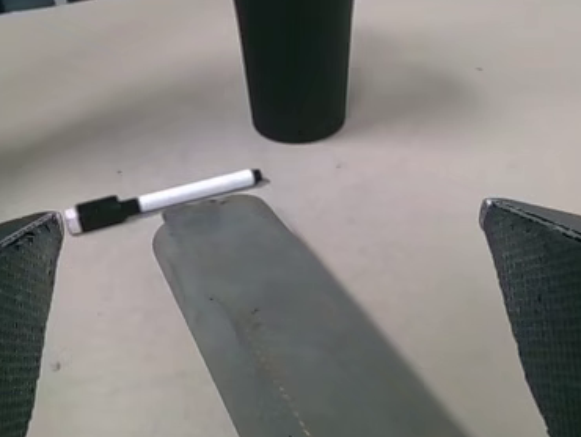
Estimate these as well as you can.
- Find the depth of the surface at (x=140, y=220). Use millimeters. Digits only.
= 333
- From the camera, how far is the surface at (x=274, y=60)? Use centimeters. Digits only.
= 36.7
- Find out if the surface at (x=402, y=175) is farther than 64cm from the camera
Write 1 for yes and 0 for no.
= 0
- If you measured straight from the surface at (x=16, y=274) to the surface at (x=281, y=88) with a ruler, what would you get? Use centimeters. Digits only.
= 31.1
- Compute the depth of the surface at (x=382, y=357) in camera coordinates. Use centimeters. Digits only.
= 21.3
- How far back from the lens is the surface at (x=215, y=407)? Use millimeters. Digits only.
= 230
